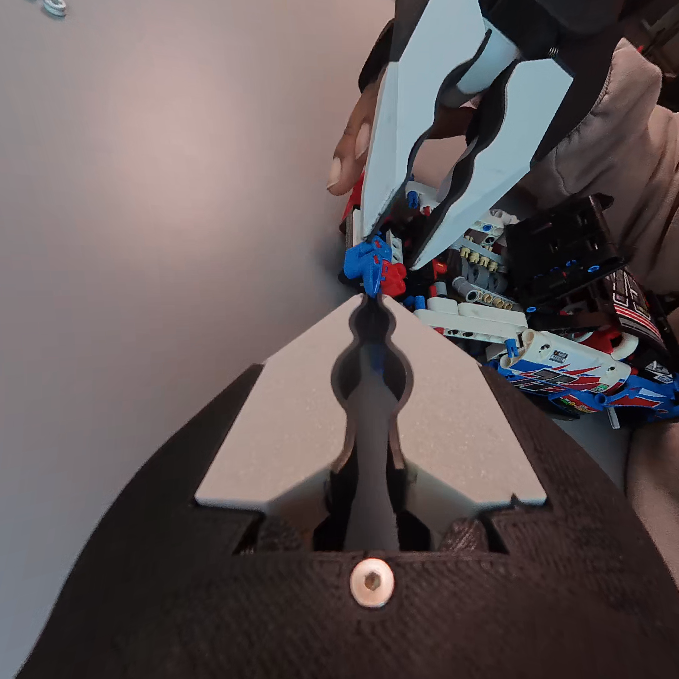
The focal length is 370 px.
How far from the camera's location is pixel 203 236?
0.534ft

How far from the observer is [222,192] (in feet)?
0.580

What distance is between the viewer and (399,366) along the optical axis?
0.322 ft

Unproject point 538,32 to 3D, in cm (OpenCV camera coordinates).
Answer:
(8.4, -12.8, 14.1)

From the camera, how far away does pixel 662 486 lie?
0.727 feet

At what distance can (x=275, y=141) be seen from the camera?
0.208 meters

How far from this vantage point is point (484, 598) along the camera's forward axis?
1.88 inches

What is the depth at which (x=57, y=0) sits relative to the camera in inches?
6.71

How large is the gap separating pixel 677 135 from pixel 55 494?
0.482 meters

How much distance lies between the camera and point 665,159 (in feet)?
0.963

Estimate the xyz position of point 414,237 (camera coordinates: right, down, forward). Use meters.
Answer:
(0.040, -0.052, 0.181)

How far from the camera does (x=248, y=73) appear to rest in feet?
0.722

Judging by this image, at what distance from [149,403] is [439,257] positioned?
5.87 inches

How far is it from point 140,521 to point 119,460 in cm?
6.2

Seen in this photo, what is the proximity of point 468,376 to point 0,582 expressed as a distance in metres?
0.124

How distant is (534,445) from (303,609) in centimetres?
5.2

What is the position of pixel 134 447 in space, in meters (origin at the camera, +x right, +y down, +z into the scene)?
(-0.062, 0.033, 0.122)

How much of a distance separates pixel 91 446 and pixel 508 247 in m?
0.208
